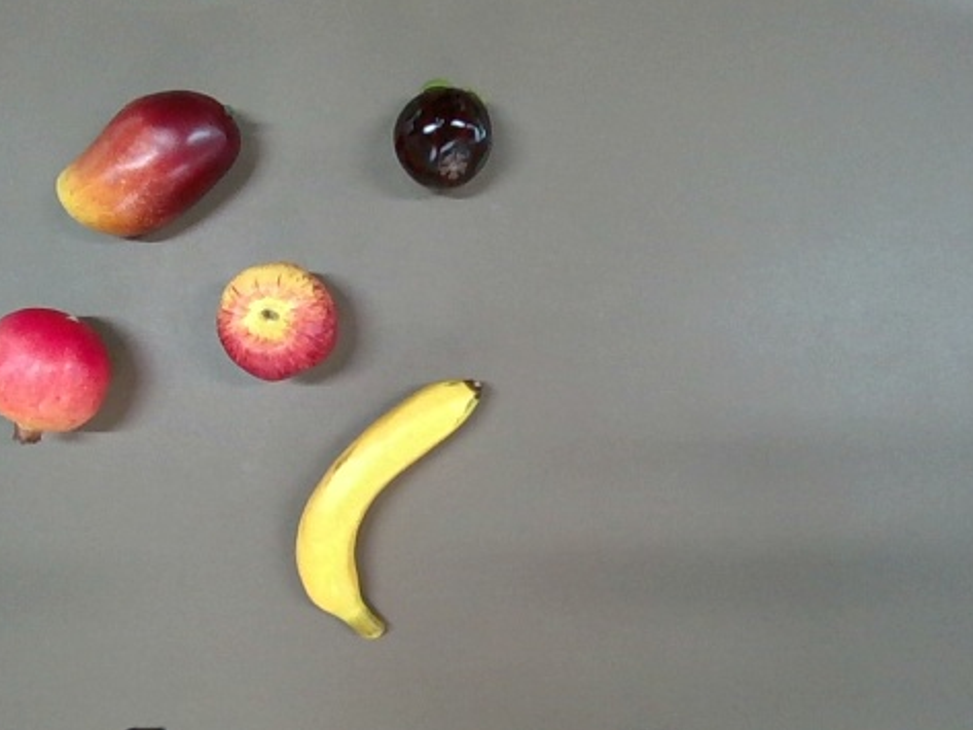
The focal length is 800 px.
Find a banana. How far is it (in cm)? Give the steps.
Location: (371, 484)
Edges: (326, 611), (417, 391)
Span in pixels = sqrt((417 - 326)^2 + (611 - 391)^2) = 238 px
Real span ≈ 16.1 cm
Depth = focal length * real span / span in pixels = 800 * 16.1 / 238 = 54.1 cm
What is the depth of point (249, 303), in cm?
48.0
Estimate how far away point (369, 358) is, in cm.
54.7
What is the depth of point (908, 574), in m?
0.555
